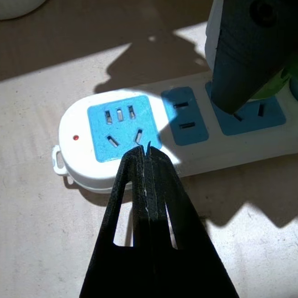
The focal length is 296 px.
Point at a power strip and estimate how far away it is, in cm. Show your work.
Position in the image: (118, 136)
Endpoints: (175, 79), (195, 173)
Size in pixels = √((195 − 175)² + (173 − 79)²) = 96 px
Physical size ≈ 5.3 cm
Distance from the camera = focal length × physical size ÷ size in pixels = 296 × 5.3 ÷ 96 = 16.3 cm
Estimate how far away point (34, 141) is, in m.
0.218
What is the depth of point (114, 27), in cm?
24.8
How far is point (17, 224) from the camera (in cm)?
19.9
